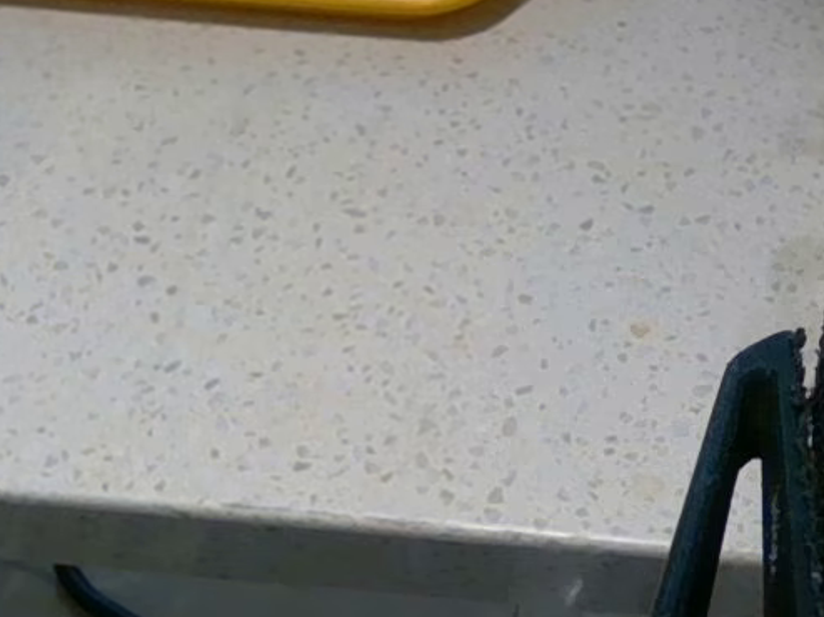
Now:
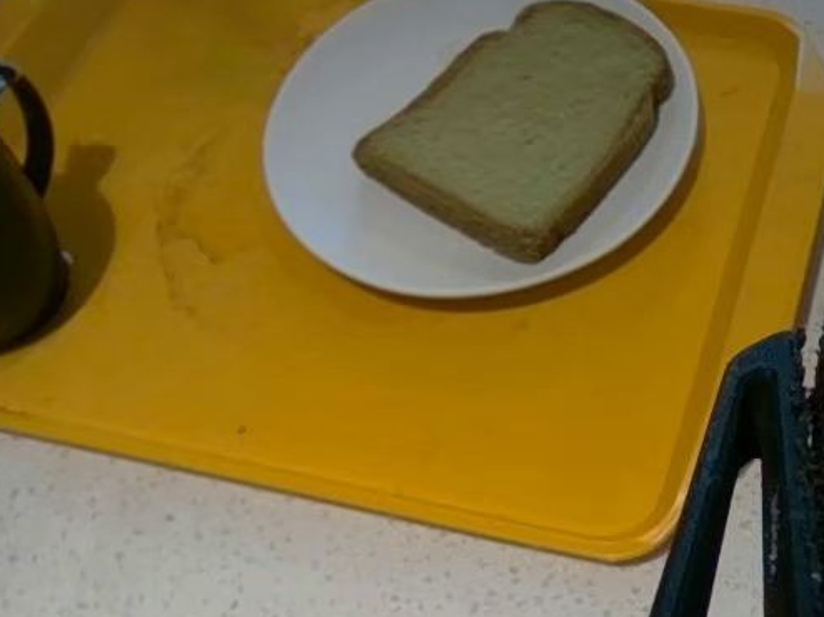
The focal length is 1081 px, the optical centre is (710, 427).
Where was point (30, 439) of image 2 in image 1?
out of view
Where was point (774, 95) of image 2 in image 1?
out of view
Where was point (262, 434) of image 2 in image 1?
out of view
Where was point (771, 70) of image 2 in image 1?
out of view
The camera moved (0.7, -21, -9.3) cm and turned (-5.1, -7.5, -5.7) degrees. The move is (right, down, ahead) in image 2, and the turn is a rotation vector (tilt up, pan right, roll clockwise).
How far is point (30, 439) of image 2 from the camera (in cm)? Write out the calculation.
Match in image 1: out of view, so can't triangulate
Depth ~ 45.0 cm
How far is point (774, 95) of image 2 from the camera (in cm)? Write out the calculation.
Match in image 1: out of view, so can't triangulate
Depth ~ 52.9 cm
